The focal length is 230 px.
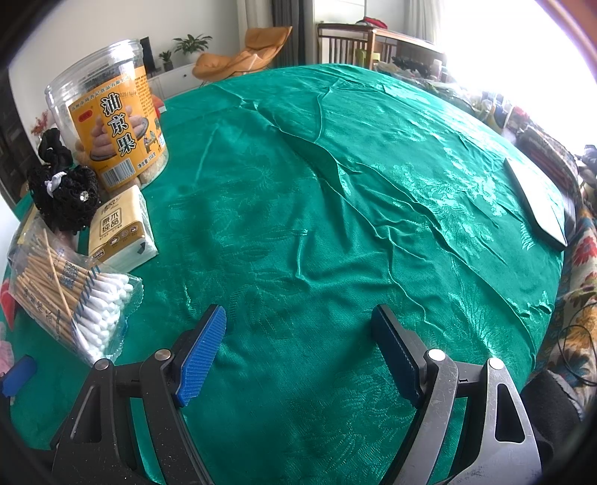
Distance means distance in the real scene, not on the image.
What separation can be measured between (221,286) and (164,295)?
0.130 ft

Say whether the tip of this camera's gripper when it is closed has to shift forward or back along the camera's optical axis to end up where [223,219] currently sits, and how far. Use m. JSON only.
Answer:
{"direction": "forward", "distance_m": 0.032}

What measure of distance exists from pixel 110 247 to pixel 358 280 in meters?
0.165

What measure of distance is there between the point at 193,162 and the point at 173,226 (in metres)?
0.090

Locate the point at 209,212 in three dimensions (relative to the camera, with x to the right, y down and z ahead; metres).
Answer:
(-0.064, -0.027, 0.166)

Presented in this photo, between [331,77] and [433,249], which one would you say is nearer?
[433,249]

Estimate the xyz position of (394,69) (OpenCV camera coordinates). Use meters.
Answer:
(0.379, -0.676, 0.622)

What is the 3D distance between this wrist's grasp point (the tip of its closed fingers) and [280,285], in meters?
0.017

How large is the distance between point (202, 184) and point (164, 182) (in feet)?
0.154

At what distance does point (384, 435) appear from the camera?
7.7 centimetres

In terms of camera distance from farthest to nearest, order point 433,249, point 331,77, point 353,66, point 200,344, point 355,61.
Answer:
point 355,61 > point 353,66 > point 331,77 > point 433,249 > point 200,344

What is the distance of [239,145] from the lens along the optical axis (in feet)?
0.735

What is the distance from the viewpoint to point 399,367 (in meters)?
0.074

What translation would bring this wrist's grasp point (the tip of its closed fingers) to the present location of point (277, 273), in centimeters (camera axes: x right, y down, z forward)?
(-1.1, -2.1, 0.5)

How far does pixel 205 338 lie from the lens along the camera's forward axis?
8.6 cm

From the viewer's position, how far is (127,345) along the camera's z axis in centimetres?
10.5

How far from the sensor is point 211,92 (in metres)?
0.374

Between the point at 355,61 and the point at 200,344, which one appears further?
the point at 355,61

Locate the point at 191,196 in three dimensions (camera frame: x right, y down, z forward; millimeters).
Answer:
(-88, -43, 179)

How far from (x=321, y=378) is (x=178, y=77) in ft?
9.260

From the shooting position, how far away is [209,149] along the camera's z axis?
0.225m

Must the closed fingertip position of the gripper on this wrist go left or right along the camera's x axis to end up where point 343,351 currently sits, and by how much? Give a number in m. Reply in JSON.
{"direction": "right", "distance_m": 0.024}

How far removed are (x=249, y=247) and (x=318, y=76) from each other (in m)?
0.472

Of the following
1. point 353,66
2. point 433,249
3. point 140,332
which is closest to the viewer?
point 140,332

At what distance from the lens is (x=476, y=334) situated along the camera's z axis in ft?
0.334

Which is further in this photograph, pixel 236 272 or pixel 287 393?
pixel 236 272

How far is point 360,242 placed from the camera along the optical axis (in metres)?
0.144
